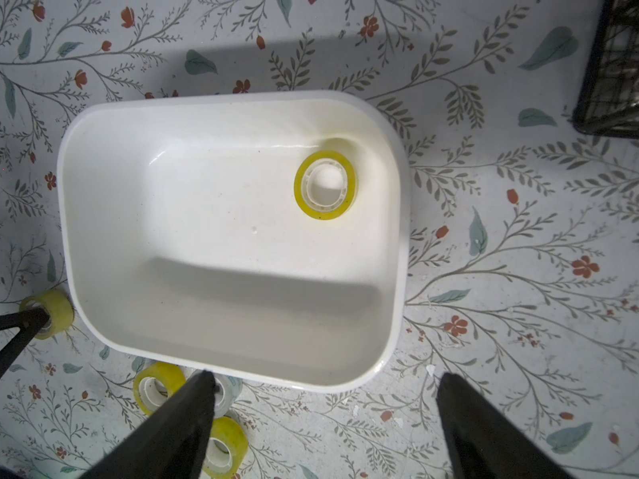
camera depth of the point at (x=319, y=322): 22.5 cm.
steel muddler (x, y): Not in frame.
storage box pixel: (x=227, y=232)
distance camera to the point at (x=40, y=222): 30.4 cm.
